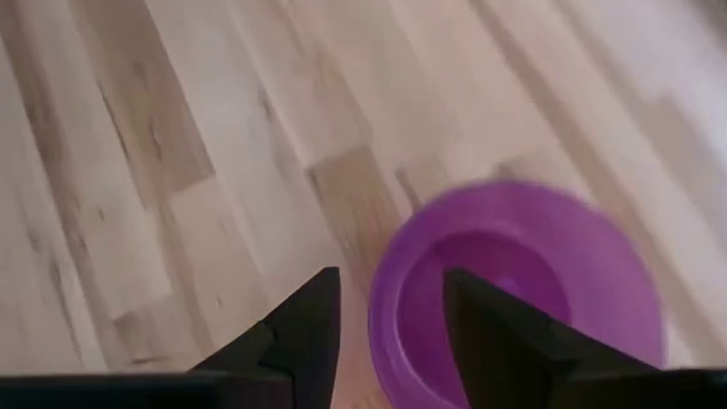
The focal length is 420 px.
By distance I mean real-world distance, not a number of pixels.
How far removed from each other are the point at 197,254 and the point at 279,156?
2.70 inches

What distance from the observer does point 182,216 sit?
0.734 ft

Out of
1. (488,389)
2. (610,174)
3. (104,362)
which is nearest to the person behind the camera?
(488,389)

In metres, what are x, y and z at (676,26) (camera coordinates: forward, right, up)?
(0.250, 0.185, 0.105)

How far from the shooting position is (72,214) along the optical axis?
0.224 m

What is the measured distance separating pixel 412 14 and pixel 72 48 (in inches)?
8.15

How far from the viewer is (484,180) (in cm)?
22.8

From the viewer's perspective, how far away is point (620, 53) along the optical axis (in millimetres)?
246

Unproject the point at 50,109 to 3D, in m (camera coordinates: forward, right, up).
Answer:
(0.240, -0.183, 0.055)

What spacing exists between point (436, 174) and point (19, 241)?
0.230m

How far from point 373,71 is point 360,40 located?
2.2 centimetres

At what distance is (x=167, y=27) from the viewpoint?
25.3 cm

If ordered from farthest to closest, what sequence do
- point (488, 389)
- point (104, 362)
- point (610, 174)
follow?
point (610, 174) > point (104, 362) > point (488, 389)

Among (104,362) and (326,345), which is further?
(104,362)

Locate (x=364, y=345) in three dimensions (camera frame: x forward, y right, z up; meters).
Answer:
(0.207, 0.000, -0.070)

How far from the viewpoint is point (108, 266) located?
0.714 ft

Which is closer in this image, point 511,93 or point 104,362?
point 104,362

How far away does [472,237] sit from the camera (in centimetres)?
21.9

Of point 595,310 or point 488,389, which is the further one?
point 595,310

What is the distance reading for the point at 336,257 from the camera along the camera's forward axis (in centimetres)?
21.8

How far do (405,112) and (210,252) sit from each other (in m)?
0.132

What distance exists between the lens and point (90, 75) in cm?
24.5

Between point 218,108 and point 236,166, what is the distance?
3.7cm
